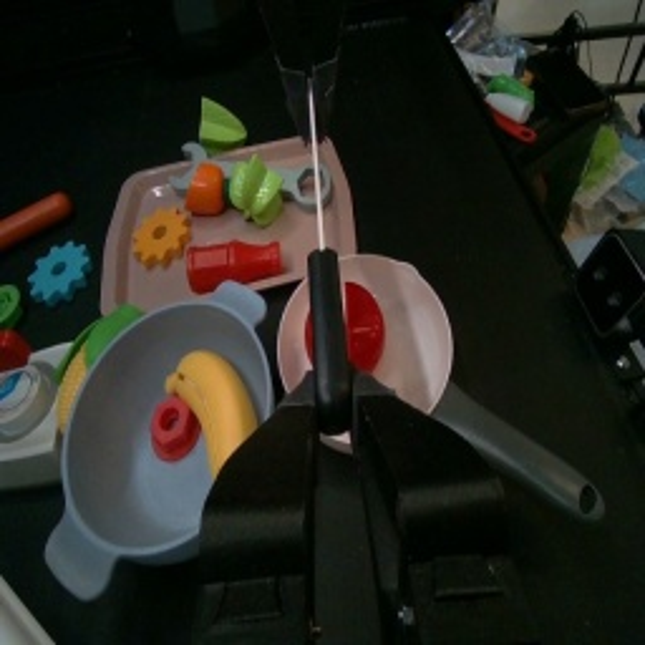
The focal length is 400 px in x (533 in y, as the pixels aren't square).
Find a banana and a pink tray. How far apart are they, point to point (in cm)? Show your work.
Banana: pixel (205, 381), depth ≈ 24.4 cm
Pink tray: pixel (124, 278), depth ≈ 33.4 cm
Gap across the image ≈ 11.1 cm
Depth gap = 33.4 - 24.4 = 9.0 cm
Total distance = sqrt(gap across the image^2 + depth gap^2) = sqrt(11.1^2 + 9.0^2) = 14.3 cm
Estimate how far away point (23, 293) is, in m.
0.339
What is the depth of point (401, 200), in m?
0.355
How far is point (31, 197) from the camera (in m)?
0.402
